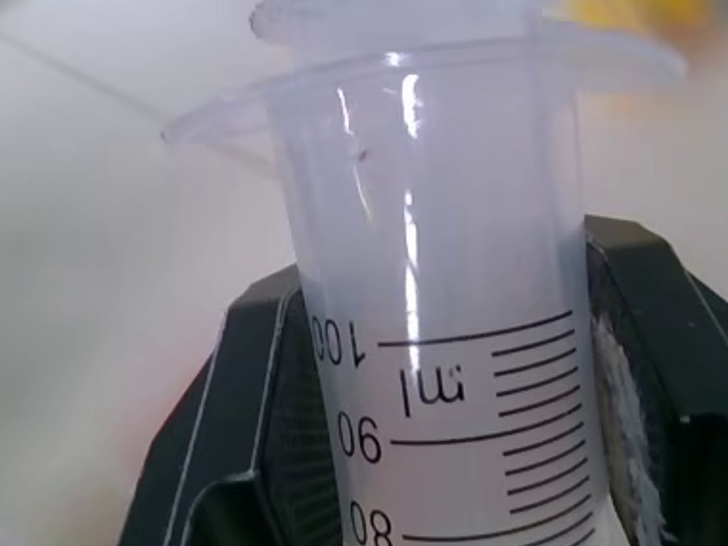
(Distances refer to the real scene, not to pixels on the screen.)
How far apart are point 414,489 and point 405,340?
0.054ft

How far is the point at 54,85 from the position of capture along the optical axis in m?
0.515

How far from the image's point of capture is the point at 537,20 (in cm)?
7.8

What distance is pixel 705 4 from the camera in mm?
328

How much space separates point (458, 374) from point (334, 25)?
0.124 ft

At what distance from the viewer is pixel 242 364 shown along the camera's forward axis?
0.076 m

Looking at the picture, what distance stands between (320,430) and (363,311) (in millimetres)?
15

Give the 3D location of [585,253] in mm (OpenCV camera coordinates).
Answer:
(25, -2, 84)

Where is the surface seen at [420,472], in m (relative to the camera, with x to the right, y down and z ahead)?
(0.006, 0.021, 0.080)

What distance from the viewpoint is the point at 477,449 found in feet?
0.258

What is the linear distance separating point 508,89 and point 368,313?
0.088ft

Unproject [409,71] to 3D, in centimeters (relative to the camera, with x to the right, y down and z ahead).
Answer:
(0.4, -2.0, 7.4)

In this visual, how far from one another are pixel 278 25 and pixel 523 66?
2.7 centimetres

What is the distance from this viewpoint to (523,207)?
0.077 metres

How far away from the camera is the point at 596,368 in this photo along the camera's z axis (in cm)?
8.4

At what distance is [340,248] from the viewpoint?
0.259 ft

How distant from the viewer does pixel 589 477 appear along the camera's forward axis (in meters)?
0.084
